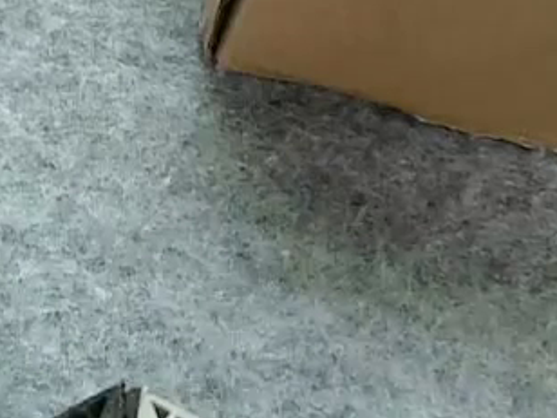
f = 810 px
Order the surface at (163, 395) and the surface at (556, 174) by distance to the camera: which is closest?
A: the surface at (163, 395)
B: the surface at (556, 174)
A
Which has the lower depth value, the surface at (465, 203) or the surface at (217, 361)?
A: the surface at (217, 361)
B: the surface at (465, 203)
A
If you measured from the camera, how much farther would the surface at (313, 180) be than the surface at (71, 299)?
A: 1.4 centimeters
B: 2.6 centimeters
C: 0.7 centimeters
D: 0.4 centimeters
B
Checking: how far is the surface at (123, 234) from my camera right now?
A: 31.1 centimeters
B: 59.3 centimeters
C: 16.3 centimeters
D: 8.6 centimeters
C
